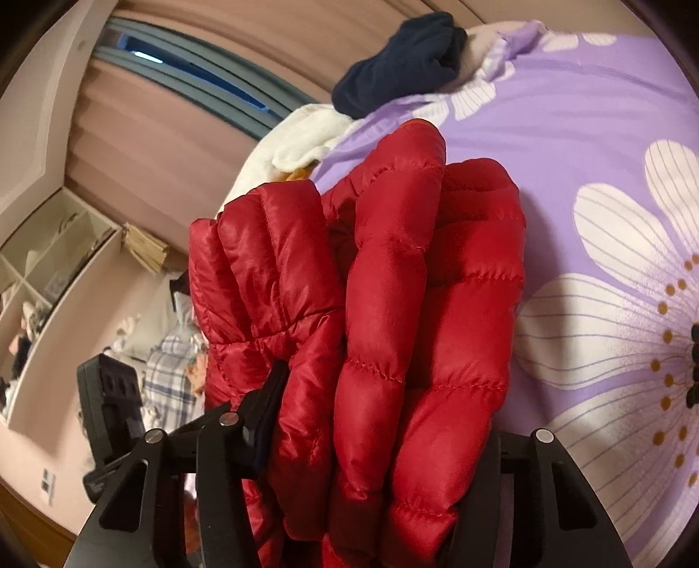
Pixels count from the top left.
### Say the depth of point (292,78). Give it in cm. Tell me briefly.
The estimated depth of point (292,78) from the camera is 92.4 cm.

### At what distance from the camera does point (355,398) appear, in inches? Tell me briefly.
Relative to the camera, point (355,398) sits at a depth of 2.6 in.

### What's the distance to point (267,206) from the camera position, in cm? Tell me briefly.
The distance between the lens and point (267,206) is 8.9 cm.

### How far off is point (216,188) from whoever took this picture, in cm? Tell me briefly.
The range from the camera to point (216,188) is 134.1 cm.

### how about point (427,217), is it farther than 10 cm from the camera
No.

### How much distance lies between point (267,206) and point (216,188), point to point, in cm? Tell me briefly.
Measured in 3D, the distance from point (267,206) to point (216,188) is 158.2 cm.

